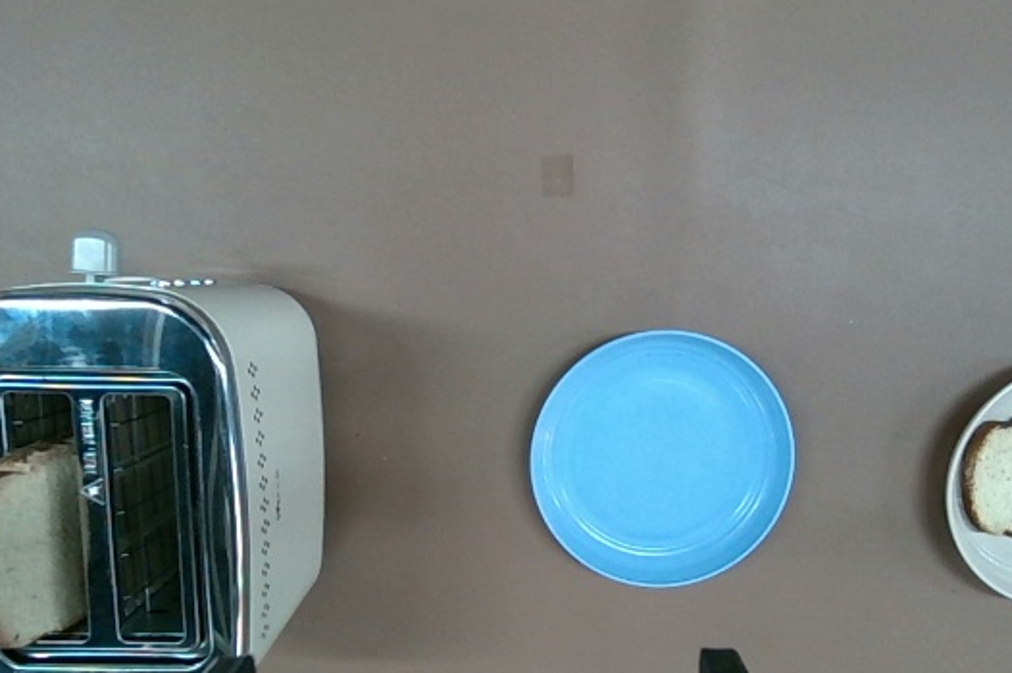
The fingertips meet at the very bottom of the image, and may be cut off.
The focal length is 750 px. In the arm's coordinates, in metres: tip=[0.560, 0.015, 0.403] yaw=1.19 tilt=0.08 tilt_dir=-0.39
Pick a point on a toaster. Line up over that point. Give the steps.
Toaster: at (266, 454)
Where the gripper would land: (518, 378)
Error right in the image: about -0.145 m
Error up in the image: about -0.019 m
Image right, in the arm's axes = (cos(yaw), sin(yaw)) = (cos(1.19), sin(1.19)) = (0.372, 0.928)
Image up, in the arm's axes = (-sin(yaw), cos(yaw)) = (-0.928, 0.372)
Move = error right * image right + error up * image up = -0.145 * (0.372, 0.928) + (-0.019) * (-0.928, 0.372) = (-0.036, -0.142) m
Target = tip + move = (0.560, 0.015) + (-0.036, -0.142) = (0.524, -0.127) m
Distance to move = sqrt((-0.036)^2 + (-0.142)^2) = 0.146 m
Lined up to begin with (within 0.02 m)? 0.146 >= 0.02, so no
